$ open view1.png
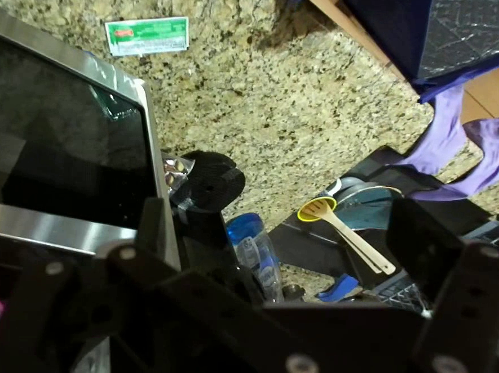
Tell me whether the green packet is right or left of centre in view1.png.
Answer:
left
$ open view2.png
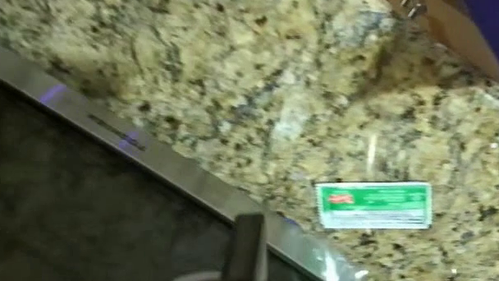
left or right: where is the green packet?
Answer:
right
